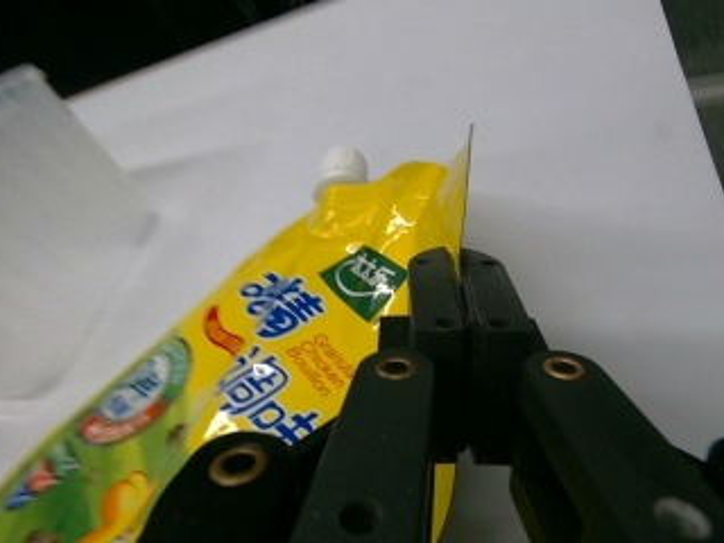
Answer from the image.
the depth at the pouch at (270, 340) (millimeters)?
161 millimeters.
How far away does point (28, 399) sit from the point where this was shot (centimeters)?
24.4 centimeters.
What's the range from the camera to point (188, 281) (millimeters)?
246 millimeters.
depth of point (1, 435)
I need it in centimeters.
23.6 centimeters.
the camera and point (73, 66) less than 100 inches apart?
Yes.
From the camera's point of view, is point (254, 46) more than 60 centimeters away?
No.
